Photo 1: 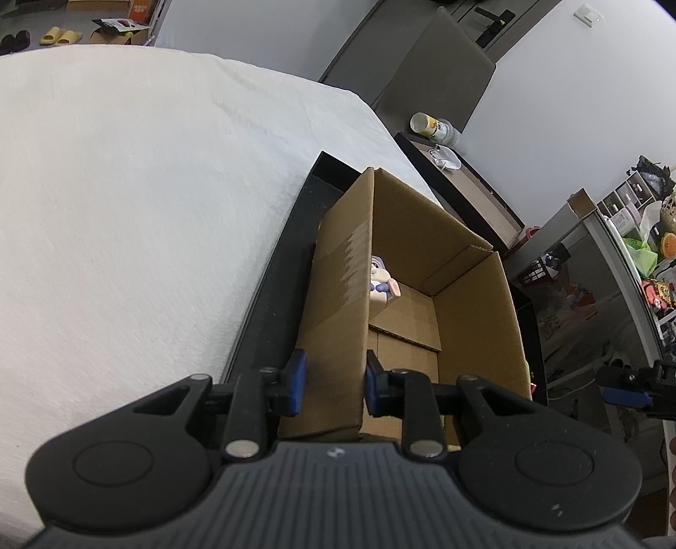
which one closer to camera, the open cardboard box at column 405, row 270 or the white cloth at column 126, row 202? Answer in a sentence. For the open cardboard box at column 405, row 270 versus the white cloth at column 126, row 202, closer to the camera is the white cloth.
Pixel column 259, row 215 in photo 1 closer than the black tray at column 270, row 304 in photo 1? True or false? False.
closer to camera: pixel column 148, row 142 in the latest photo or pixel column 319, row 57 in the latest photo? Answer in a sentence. Between pixel column 148, row 142 in the latest photo and pixel column 319, row 57 in the latest photo, the one that comes first in depth is pixel column 148, row 142 in the latest photo.
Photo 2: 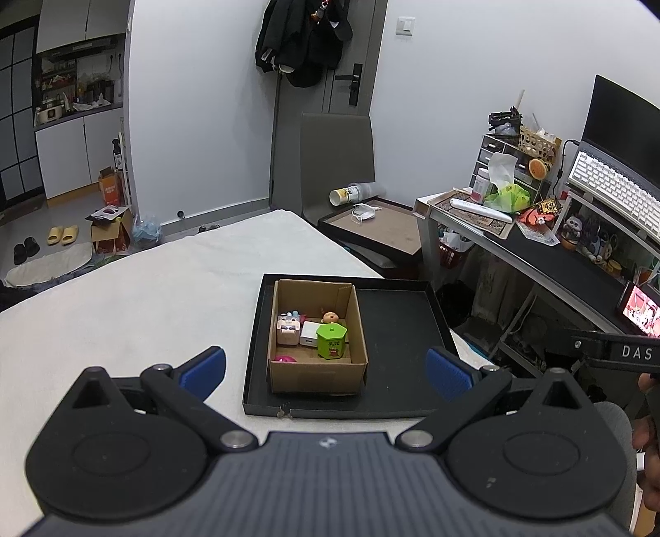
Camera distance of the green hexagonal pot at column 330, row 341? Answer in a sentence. The green hexagonal pot at column 330, row 341 appears at a camera distance of 0.553 m.
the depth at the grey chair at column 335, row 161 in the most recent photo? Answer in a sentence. The depth of the grey chair at column 335, row 161 in the most recent photo is 1.210 m.
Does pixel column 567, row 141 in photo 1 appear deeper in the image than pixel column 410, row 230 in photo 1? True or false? True.
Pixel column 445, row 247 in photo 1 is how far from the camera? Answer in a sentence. The camera sees pixel column 445, row 247 in photo 1 at a depth of 0.278 m.
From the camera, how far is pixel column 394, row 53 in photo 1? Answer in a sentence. The z-distance from the camera to pixel column 394, row 53 in photo 1 is 0.778 m.
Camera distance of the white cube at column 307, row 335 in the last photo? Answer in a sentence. The white cube at column 307, row 335 in the last photo has a depth from the camera of 0.588 m.
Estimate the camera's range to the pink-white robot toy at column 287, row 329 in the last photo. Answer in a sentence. The distance from the camera to the pink-white robot toy at column 287, row 329 in the last photo is 0.571 m.
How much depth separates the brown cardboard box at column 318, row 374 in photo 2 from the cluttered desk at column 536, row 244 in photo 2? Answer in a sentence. The offset in depth of the cluttered desk at column 536, row 244 in photo 2 relative to the brown cardboard box at column 318, row 374 in photo 2 is 0.152 m.
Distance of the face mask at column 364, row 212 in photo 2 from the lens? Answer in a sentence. The camera is separated from the face mask at column 364, row 212 in photo 2 by 1.181 m.
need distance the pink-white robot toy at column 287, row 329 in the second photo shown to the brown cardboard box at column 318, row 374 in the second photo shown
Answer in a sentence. The actual distance between the pink-white robot toy at column 287, row 329 in the second photo shown and the brown cardboard box at column 318, row 374 in the second photo shown is close to 0.130 m.
